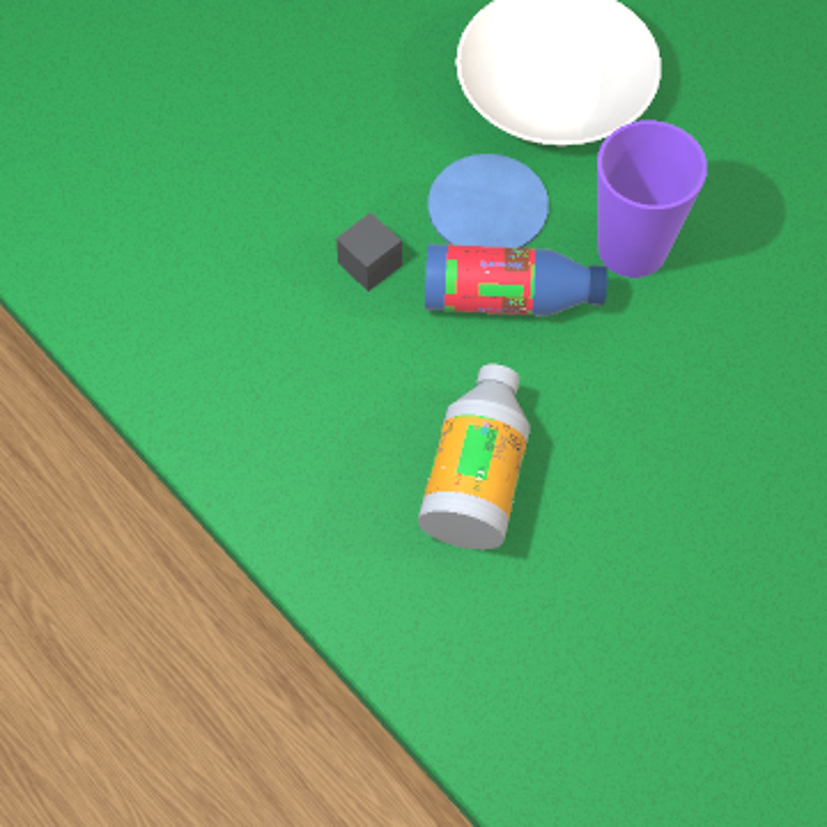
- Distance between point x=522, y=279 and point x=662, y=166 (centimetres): 14.0
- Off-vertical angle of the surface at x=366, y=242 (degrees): 90
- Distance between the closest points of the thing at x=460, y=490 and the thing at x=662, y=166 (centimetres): 13.3
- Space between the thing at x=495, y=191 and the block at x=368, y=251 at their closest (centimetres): 4.1
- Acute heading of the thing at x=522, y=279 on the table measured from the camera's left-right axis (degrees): 4
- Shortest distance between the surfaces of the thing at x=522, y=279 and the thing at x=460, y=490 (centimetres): 5.7
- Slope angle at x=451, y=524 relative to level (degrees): 90
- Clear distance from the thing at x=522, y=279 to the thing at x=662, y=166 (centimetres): 1.4
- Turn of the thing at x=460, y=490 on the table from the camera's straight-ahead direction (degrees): 15
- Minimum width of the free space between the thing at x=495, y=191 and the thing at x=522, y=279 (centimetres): 1.8
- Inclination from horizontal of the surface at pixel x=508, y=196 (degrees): 0
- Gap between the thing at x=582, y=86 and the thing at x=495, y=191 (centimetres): 1.9
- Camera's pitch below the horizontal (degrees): 63
